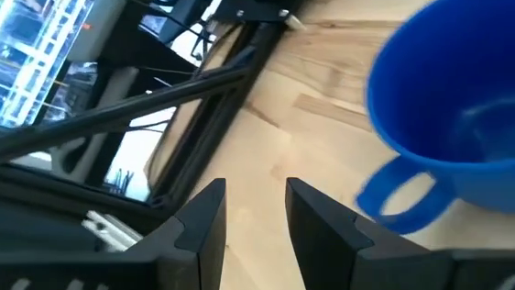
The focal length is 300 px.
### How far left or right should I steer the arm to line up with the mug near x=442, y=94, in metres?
0.111 m right.

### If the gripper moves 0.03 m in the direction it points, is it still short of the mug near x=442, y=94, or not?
Yes.

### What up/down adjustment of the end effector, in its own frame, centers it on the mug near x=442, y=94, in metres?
0.020 m up.

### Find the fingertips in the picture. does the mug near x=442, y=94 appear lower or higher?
Higher.

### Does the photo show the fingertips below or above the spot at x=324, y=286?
Above.

